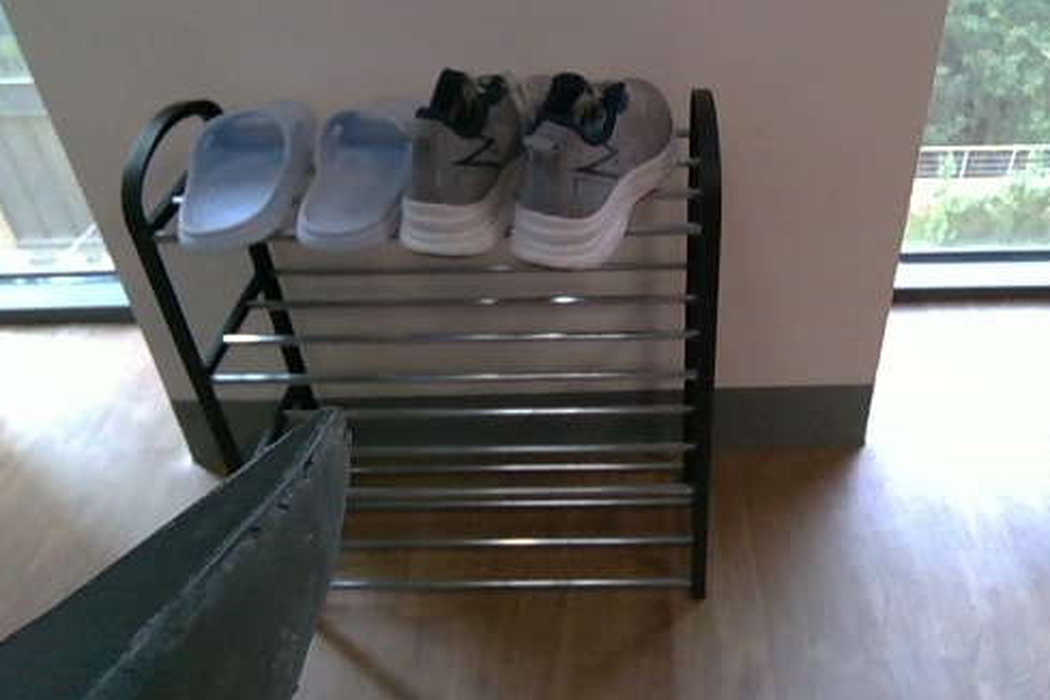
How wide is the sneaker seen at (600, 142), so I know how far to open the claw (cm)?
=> It's about 11 centimetres across.
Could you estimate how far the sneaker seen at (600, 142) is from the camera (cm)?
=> 65 centimetres from the camera.
